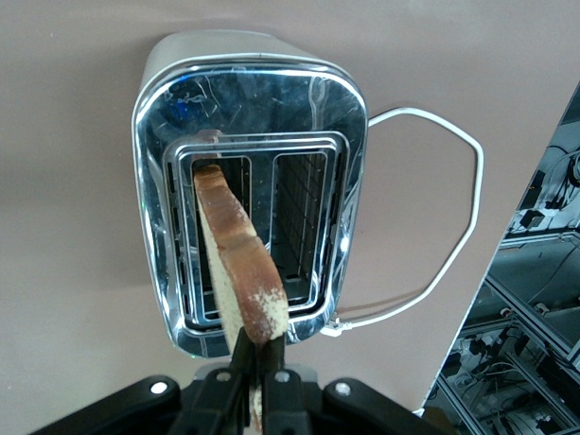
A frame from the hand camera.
So how far away from us is the point at x=31, y=344 in this picture?
A. 13.0 cm
B. 24.7 cm
C. 89.9 cm
D. 47.2 cm
D
So how far away from us is the bread @ x=238, y=267 in this picture?
A. 145.8 cm
B. 68.0 cm
C. 31.7 cm
D. 14.8 cm
D
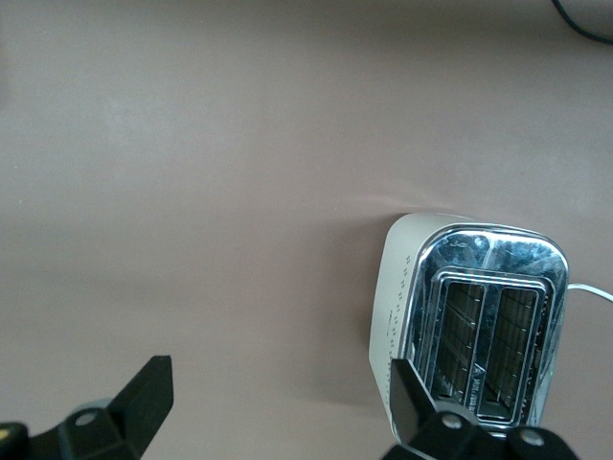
So how far away from us is the toaster @ x=401, y=287 in this picture?
A. 18.2 cm
B. 176.8 cm
C. 38.9 cm
D. 82.9 cm
C
So how far away from us is the point at x=331, y=161 in this picture?
A. 51.6 cm
B. 90.3 cm
C. 29.5 cm
D. 158.0 cm
A
